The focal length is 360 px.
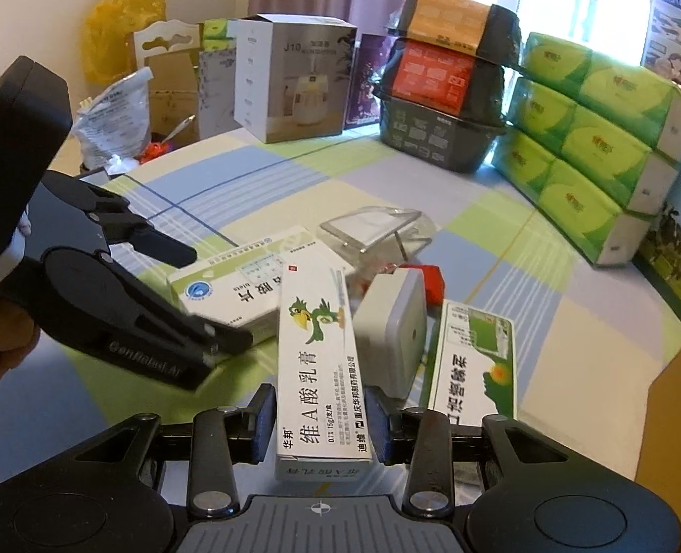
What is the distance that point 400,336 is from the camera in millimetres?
192

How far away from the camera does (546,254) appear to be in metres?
0.379

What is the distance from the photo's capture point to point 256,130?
50.9cm

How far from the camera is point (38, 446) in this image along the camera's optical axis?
0.478 ft

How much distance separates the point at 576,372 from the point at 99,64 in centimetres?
167.0

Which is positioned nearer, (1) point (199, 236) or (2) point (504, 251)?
(1) point (199, 236)

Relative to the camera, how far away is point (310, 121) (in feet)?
1.674

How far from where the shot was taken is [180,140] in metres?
1.041

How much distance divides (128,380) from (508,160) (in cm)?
56.1

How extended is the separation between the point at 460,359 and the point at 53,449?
0.810ft

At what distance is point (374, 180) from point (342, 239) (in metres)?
0.189

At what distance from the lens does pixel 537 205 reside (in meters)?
0.465

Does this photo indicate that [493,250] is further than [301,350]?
Yes

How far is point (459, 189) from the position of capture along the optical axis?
470 mm

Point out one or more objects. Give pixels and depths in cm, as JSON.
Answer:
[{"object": "long white ointment box", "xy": [319, 359], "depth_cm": 14.2}, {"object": "tablet box", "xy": [247, 285], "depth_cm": 24.2}, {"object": "grey night light", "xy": [395, 329], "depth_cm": 18.8}, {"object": "checked tablecloth", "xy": [494, 260], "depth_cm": 35.0}]

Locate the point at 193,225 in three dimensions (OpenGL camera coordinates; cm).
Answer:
(-13.8, 5.0, -33.1)

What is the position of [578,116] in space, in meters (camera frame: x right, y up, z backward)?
(0.301, 0.206, -0.368)

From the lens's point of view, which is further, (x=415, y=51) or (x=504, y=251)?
(x=415, y=51)
